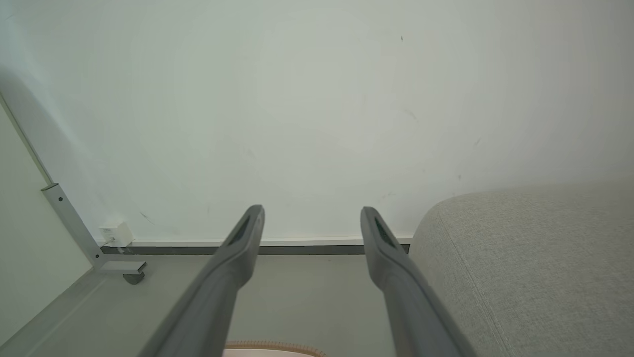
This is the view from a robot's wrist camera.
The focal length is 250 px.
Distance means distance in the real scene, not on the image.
(1) Between point (465, 46) and point (548, 84), what's the distance? No need to be exact.
Solution: Approx. 21 cm.
(2) Quick one: depth of point (551, 132)? No need to be exact.
Solution: Approx. 57 cm.
(3) Give the depth of point (421, 238) relative to the camera. No need to be exact.
Solution: Approx. 42 cm.
(4) What distance separates point (421, 195) from point (386, 36)? No need to be exact.
Solution: Approx. 41 cm.
